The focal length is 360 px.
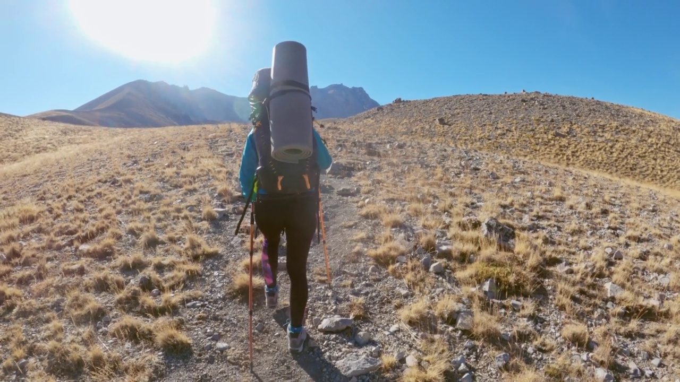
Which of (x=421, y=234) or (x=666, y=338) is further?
(x=421, y=234)

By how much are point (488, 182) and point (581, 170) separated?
16.1 meters

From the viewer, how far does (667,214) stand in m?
10.5

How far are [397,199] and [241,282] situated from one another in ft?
17.2

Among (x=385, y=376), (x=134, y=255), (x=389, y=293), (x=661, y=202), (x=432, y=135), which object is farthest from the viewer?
(x=432, y=135)

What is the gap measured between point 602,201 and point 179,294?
11.6 metres

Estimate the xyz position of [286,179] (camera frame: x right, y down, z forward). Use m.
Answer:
(-0.50, -0.11, 3.37)

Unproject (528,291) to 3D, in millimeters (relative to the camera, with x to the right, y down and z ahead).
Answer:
(2761, 1468, 5250)

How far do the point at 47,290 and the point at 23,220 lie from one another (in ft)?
15.8

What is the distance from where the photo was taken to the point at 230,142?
17.1 meters

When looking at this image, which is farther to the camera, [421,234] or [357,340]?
[421,234]

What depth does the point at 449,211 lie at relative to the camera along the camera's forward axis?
28.4 feet

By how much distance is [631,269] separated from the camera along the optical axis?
6078 millimetres

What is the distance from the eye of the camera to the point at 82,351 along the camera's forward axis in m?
4.12

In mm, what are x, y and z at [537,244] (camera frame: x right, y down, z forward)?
(3732, 1007, 6754)

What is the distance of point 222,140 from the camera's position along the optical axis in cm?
1767

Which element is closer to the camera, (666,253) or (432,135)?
(666,253)

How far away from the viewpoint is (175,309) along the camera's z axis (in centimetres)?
491

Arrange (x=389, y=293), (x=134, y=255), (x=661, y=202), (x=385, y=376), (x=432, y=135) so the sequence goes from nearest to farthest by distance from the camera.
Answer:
(x=385, y=376), (x=389, y=293), (x=134, y=255), (x=661, y=202), (x=432, y=135)

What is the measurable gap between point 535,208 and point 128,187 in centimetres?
1145

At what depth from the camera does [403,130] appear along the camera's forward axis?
38.4 metres

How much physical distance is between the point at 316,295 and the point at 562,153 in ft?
105

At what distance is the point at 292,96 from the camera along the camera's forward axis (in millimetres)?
3346
